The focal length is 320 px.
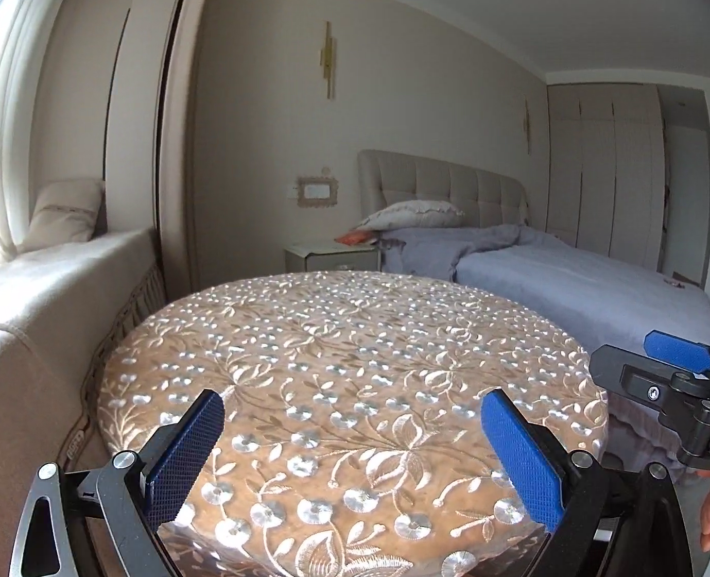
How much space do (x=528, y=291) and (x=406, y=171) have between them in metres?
1.381

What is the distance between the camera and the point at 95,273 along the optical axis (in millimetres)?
431

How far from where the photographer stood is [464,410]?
294 mm

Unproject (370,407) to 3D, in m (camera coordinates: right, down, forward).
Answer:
(0.016, 0.118, 0.301)

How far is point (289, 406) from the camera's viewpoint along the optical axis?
0.972ft

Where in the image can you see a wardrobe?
(606,169)

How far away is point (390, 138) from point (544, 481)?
2.327m

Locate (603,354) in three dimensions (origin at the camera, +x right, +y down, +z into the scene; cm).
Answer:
(10.9, 2.7, 10.5)

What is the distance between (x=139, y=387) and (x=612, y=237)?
3.820 meters

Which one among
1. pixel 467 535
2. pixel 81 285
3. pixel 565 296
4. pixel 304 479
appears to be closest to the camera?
pixel 467 535

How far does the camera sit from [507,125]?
2.597 m

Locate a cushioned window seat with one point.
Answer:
(14, 314)

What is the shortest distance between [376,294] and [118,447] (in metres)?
0.548

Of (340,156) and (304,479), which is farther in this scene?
(340,156)

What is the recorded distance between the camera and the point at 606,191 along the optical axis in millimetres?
2512

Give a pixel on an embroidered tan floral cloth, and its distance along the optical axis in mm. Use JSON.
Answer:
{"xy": [349, 375], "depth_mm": 356}

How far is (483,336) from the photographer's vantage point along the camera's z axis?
0.472 m

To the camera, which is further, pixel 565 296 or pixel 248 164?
pixel 248 164

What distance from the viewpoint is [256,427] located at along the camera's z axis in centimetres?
26.1

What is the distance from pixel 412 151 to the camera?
7.199 ft
